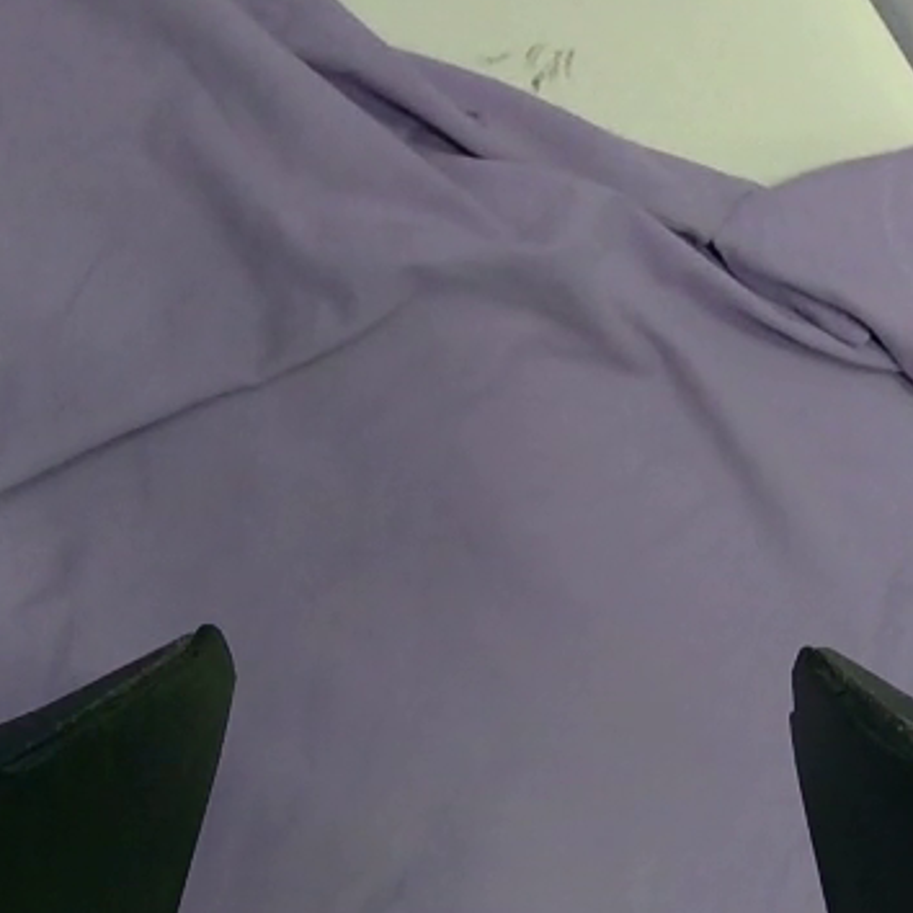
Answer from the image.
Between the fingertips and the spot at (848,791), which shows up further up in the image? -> the fingertips
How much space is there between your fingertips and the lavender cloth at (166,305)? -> 0.209 meters
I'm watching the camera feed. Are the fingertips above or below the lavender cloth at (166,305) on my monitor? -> below
